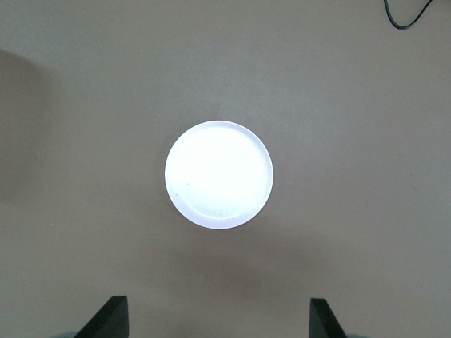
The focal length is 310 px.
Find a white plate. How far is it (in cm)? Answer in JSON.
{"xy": [218, 174], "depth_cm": 54.4}
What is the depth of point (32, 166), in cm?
55.2
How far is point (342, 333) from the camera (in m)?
0.117
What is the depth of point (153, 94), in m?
0.533
